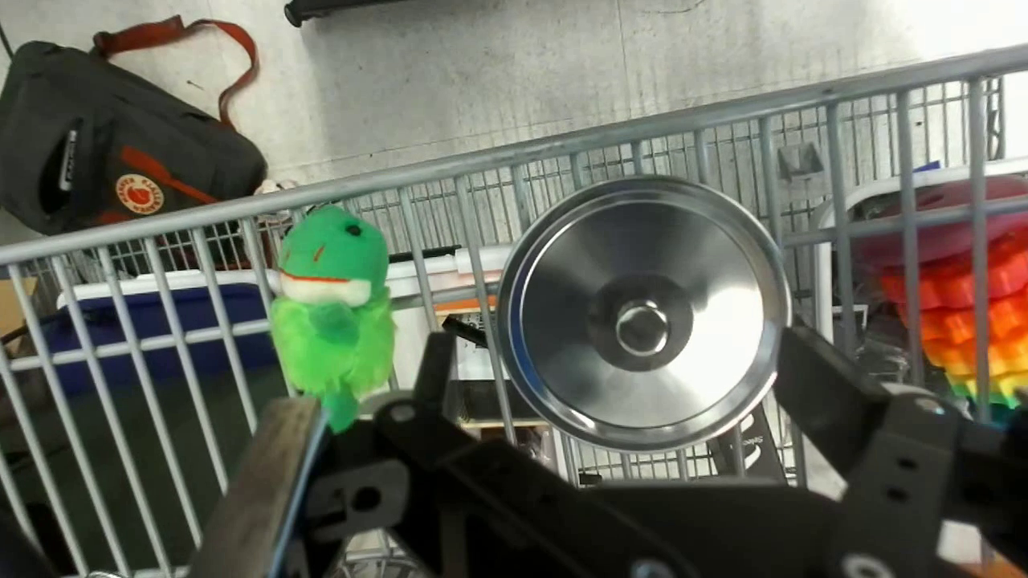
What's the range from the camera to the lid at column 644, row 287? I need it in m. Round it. 0.21 m or so.
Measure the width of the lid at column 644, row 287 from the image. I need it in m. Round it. About 0.11 m.
